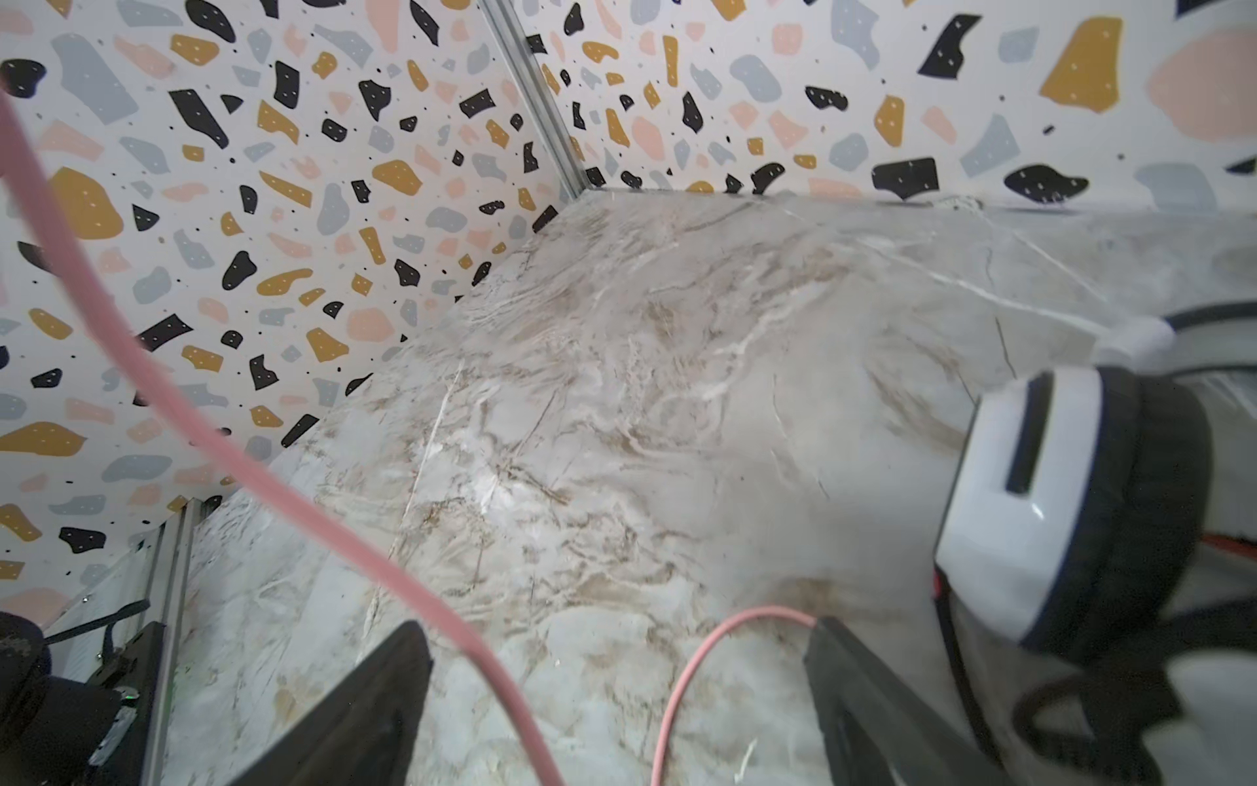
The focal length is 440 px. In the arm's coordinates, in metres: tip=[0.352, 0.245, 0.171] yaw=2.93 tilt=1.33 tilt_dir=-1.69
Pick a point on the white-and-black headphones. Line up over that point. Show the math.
White-and-black headphones: pixel (1084, 500)
Going straight down, the gripper lands at: (750, 780)
Error right in the image ≈ 0.124 m
Error up in the image ≈ 0.037 m
Image right, in the arm's axes = (cos(yaw), sin(yaw)) = (cos(2.93), sin(2.93)) = (-0.978, 0.210)
Image up, in the arm's axes = (-sin(yaw), cos(yaw)) = (-0.210, -0.978)
Move = error right * image right + error up * image up = 0.124 * (-0.978, 0.210) + 0.037 * (-0.210, -0.978) = (-0.129, -0.010) m
Goal = tip + move = (0.352, 0.245) + (-0.129, -0.010) = (0.223, 0.235) m
Distance to move = sqrt((-0.129)^2 + (-0.010)^2) = 0.129 m
Lined up before moving (within 0.02 m)? 0.129 >= 0.02, so no
